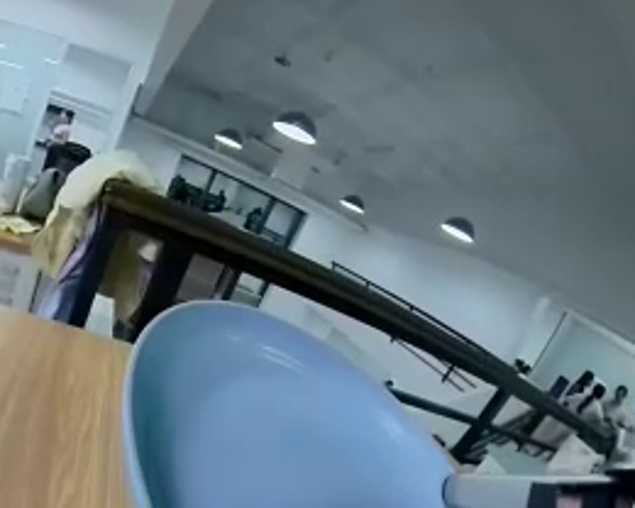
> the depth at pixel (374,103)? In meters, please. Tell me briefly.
Approximately 5.37 m.
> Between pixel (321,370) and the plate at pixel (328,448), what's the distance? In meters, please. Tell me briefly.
Close to 0.05 m.
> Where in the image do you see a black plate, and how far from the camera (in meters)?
I'd need a view that shows the black plate, and this one doesn't.
